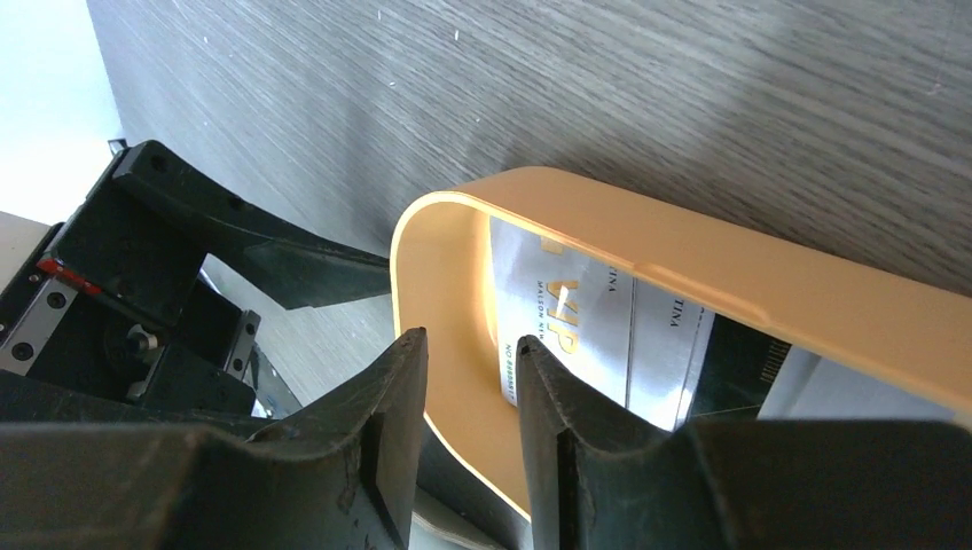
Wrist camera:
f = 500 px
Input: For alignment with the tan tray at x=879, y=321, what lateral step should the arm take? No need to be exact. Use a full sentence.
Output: The off-center distance of the tan tray from the gripper centerline is 0.07 m right.
